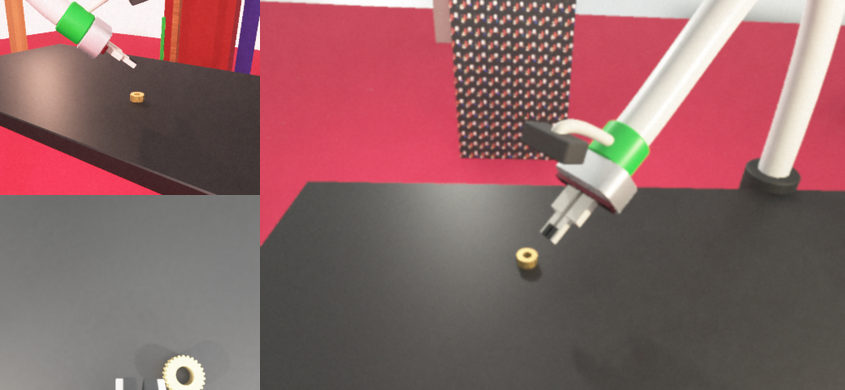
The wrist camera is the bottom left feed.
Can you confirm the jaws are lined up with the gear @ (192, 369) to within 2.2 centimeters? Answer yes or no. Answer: No
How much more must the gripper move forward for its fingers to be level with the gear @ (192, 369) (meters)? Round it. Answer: 0.03
